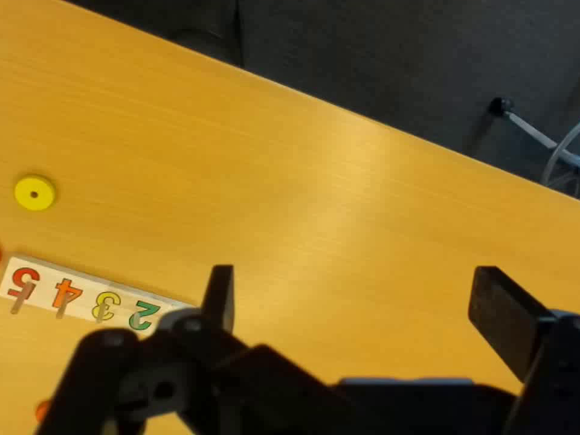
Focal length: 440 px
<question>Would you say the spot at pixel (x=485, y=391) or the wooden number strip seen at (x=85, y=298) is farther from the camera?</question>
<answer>the wooden number strip seen at (x=85, y=298)</answer>
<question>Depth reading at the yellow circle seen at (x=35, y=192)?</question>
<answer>45.0 cm</answer>
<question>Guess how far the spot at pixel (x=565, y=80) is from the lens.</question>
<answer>161.5 cm</answer>
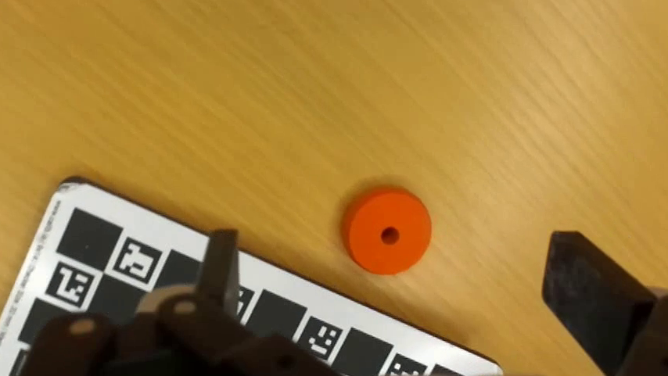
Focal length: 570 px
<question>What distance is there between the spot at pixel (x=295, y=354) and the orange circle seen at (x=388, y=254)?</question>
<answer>14.6 cm</answer>
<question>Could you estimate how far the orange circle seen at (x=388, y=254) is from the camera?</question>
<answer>23.7 cm</answer>
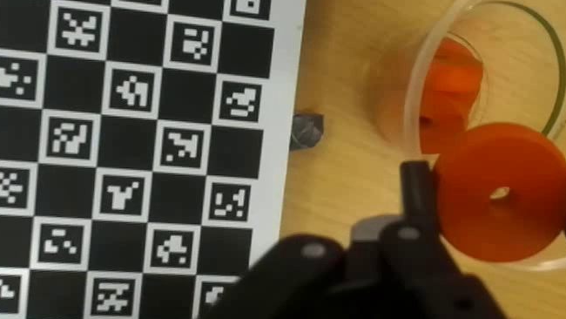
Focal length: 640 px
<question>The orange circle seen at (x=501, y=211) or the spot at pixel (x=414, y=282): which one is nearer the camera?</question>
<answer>the spot at pixel (x=414, y=282)</answer>
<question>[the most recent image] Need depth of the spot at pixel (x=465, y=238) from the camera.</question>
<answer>15.6 cm</answer>
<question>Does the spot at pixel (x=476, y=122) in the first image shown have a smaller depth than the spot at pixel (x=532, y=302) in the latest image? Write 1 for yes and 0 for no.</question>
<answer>0</answer>
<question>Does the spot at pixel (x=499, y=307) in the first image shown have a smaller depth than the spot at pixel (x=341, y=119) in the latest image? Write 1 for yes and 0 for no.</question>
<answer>1</answer>
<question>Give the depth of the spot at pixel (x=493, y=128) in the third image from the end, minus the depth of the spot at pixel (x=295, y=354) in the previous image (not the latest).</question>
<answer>154.3 cm</answer>
